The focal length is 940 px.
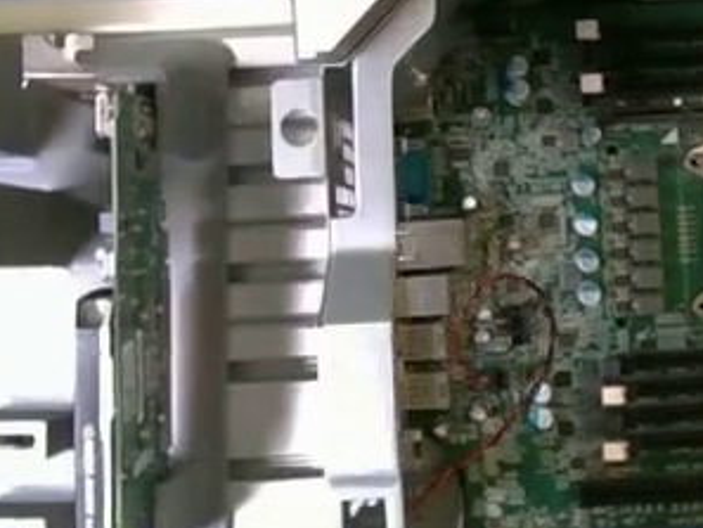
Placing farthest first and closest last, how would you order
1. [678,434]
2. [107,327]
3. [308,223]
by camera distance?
[308,223] > [678,434] > [107,327]

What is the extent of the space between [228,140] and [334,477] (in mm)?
212

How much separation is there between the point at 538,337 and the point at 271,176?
0.419 feet

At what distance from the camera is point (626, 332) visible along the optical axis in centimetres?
34.9

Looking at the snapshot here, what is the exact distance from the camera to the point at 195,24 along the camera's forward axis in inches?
15.60

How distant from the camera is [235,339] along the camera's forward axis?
39.4cm

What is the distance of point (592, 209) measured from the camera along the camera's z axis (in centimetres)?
35.0

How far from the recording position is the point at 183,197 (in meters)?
0.391

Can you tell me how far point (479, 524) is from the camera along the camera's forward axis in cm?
35.9

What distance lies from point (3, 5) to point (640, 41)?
0.865 feet

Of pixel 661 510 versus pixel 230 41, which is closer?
pixel 661 510

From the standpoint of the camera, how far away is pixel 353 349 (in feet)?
0.696

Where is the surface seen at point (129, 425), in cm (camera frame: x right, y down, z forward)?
(-7.2, 5.3, 32.6)

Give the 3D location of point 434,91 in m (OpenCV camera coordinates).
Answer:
(0.032, -0.067, 0.361)

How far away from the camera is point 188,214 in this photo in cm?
39.1

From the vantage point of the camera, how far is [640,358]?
1.134 feet

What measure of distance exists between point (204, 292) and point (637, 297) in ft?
0.568

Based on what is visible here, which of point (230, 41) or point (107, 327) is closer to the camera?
point (107, 327)

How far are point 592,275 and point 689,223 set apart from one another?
0.043m

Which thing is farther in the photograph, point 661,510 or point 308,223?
point 308,223

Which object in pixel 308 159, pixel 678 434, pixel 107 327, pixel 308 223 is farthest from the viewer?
pixel 308 223

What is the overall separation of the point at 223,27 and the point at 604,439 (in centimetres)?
22.7

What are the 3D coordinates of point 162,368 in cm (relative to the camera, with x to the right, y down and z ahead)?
(-6.8, 3.8, 36.2)
